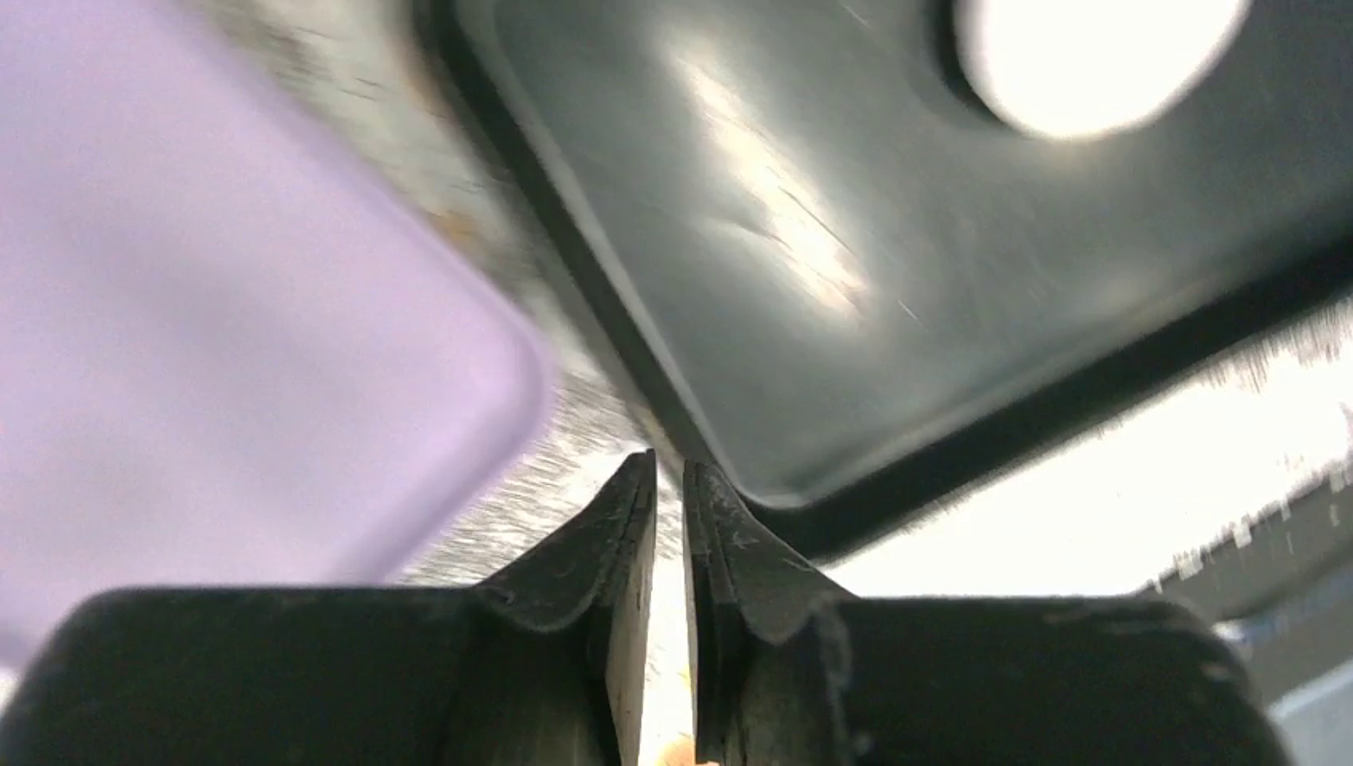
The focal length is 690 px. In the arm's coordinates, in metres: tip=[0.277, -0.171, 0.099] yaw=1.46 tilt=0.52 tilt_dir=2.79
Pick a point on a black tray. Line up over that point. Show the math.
Black tray: at (889, 286)
Spot straight below the gripper: (636, 348)
Offset right in the picture ≈ 0.087 m
Offset up in the picture ≈ 0.020 m
Picture right, in the arm's axes = (cos(yaw), sin(yaw)) = (cos(1.46), sin(1.46)) = (0.111, 0.994)
Picture up, in the arm's axes = (-sin(yaw), cos(yaw)) = (-0.994, 0.111)
Move = offset right * picture right + offset up * picture up = 0.087 * (0.111, 0.994) + 0.020 * (-0.994, 0.111) = (-0.010, 0.089) m
New position = tip + move = (0.277, -0.171) + (-0.010, 0.089) = (0.267, -0.082) m
Distance to move = sqrt((-0.010)^2 + 0.089^2) = 0.090 m
Already lined up (within 0.02 m)? 0.090 >= 0.02, so no
